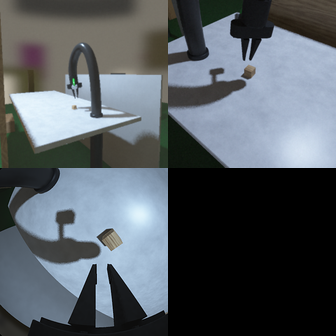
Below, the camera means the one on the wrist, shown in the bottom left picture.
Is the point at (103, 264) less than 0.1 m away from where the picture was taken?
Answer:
No.
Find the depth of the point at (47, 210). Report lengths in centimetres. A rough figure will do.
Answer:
19
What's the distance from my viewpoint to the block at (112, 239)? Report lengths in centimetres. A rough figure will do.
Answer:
15
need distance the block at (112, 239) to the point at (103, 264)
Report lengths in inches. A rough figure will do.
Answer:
4
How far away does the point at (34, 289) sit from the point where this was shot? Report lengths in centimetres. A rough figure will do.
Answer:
38
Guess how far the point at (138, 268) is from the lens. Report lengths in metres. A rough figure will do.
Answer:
0.19
